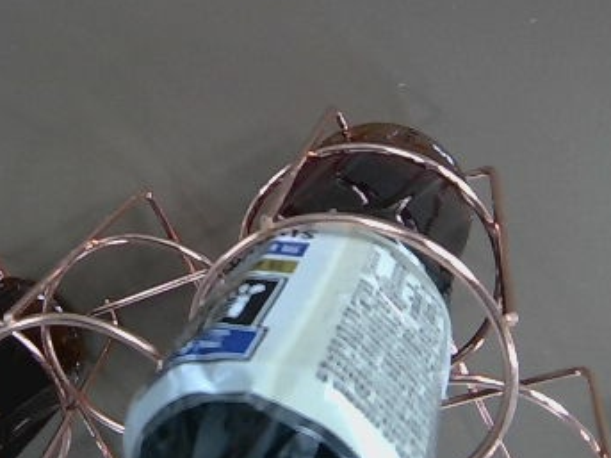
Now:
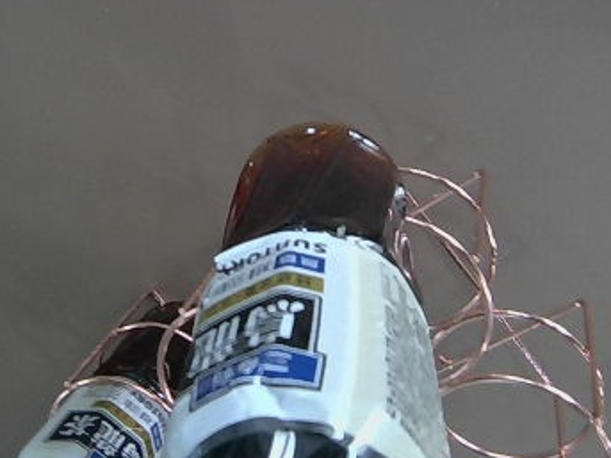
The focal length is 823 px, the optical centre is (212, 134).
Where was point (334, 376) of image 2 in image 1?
moved
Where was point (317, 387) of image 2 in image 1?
moved
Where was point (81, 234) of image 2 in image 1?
out of view
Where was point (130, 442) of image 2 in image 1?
out of view
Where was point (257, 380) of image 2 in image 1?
moved
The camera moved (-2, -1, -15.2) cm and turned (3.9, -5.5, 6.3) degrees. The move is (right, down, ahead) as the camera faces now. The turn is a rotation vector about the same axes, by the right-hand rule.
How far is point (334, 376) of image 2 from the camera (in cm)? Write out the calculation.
In image 1: it moved, so can't triangulate
Estimated depth ≈ 16.4 cm
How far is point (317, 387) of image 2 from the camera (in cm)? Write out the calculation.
In image 1: it moved, so can't triangulate
Estimated depth ≈ 16.3 cm
